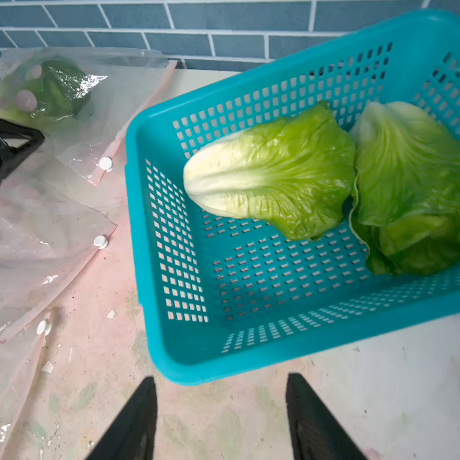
- how far is the teal basket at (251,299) off the gripper centerline, left or right? Measure in cm. Use a full sentence.
- The horizontal offset in the image from the tool tip to the teal basket is 3.8 centimetres right.
- How far is it, along the gripper's heading, from the fingertips to the teal basket? Measure in cm. Use a full sentence.
- The forward distance from the fingertips along the approach axis to the teal basket is 17.1 centimetres.
